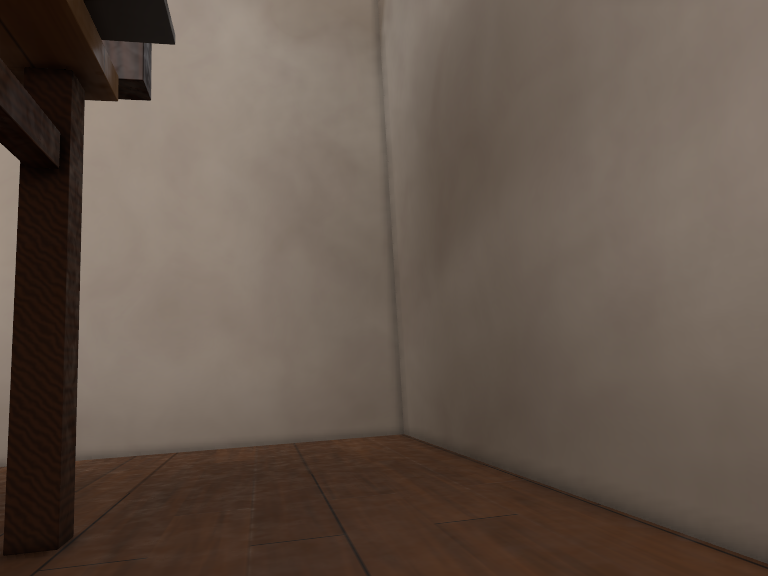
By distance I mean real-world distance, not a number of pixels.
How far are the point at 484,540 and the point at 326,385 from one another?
53.85 inches

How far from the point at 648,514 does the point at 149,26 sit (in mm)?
1048

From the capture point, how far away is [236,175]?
2107 millimetres

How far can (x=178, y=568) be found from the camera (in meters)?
0.685

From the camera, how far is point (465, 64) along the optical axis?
139.6 cm

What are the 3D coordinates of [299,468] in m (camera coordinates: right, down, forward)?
(-0.211, 0.450, 1.411)

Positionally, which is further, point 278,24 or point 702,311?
point 278,24

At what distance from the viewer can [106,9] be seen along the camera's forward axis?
2.839ft

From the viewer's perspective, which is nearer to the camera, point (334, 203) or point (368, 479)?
point (368, 479)

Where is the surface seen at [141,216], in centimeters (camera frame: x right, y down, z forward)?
(-86.2, -25.4, 201.1)

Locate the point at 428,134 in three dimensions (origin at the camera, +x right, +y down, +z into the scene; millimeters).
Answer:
(134, -463, 1707)

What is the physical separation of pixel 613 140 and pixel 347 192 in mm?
1450

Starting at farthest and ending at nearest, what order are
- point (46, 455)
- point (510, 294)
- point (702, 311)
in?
point (510, 294), point (46, 455), point (702, 311)

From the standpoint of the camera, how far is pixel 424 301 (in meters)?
1.788

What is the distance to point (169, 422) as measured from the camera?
1921 millimetres

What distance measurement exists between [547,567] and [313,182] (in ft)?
5.780

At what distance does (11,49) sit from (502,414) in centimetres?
110.0

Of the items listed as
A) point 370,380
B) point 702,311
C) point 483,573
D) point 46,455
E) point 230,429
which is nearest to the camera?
point 483,573

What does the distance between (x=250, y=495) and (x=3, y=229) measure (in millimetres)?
1434

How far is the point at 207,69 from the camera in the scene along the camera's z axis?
7.053ft

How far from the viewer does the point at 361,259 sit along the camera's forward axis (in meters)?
2.156

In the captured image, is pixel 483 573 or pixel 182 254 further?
pixel 182 254

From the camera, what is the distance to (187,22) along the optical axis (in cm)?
216.3
